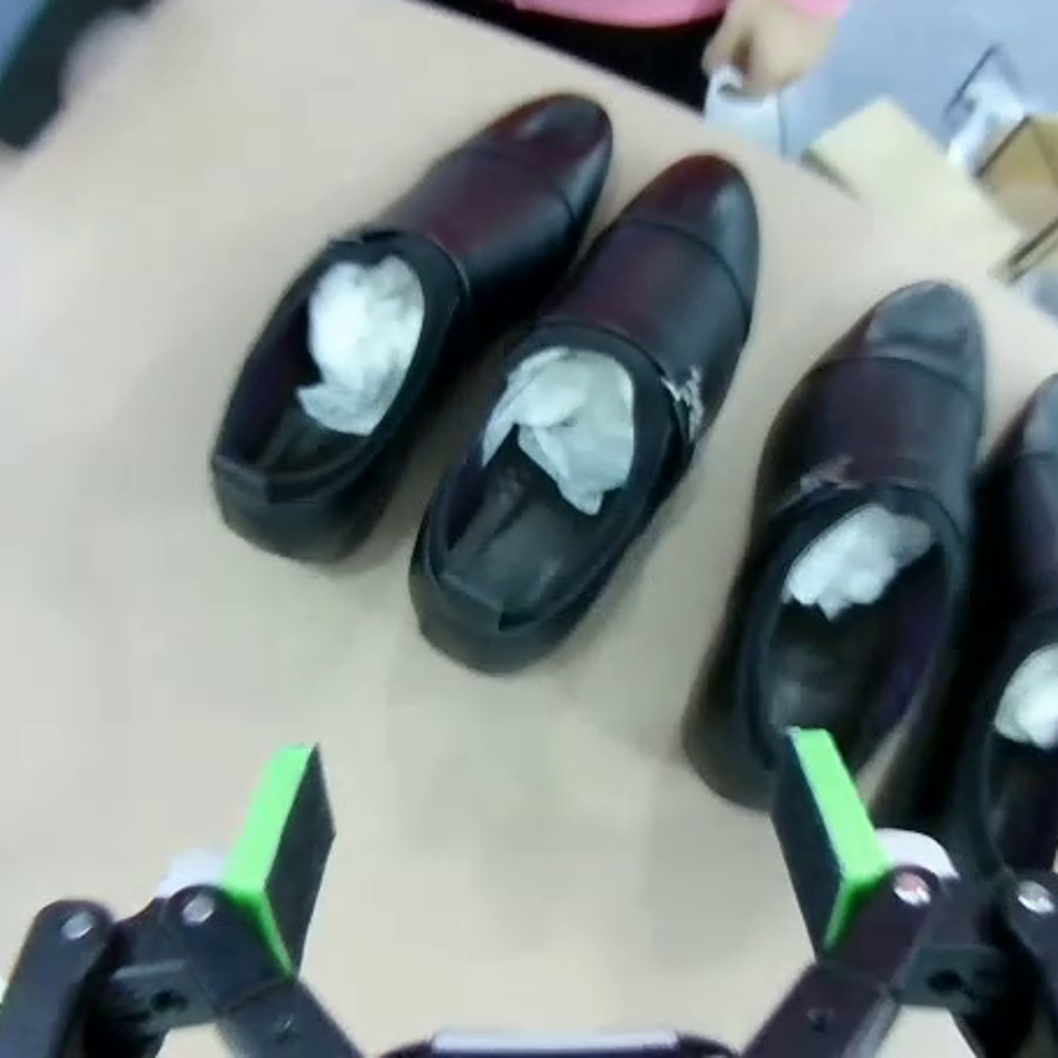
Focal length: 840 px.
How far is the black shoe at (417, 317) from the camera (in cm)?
34.0
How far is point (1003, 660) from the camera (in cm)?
28.6
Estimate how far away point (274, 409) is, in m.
0.316
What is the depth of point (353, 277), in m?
0.327
